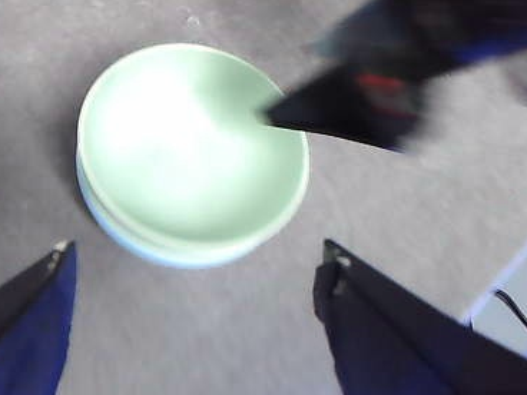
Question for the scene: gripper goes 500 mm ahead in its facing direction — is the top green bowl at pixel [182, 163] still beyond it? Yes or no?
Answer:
no
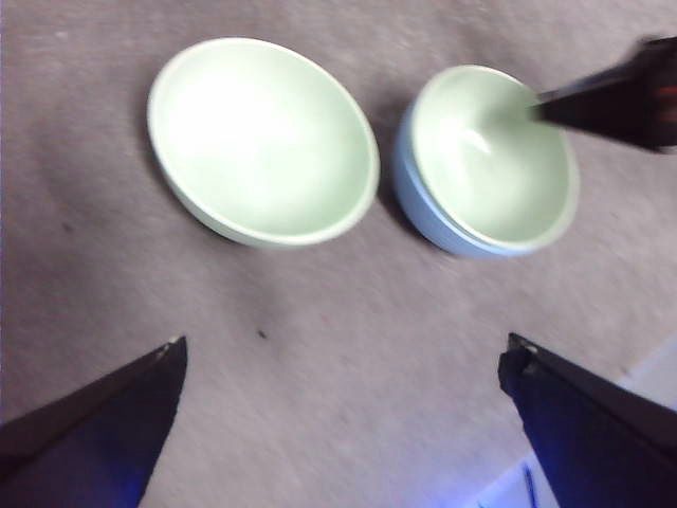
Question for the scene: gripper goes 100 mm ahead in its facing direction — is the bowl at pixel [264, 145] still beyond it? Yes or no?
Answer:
yes
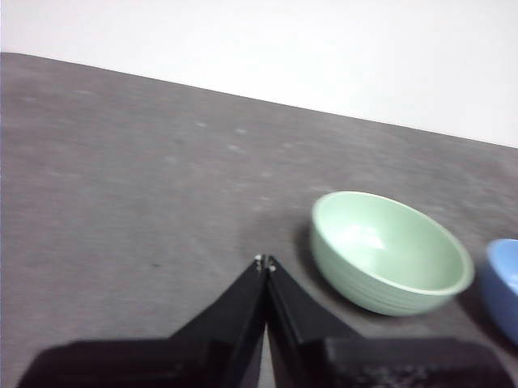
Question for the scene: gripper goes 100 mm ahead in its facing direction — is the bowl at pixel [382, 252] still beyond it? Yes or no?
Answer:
yes
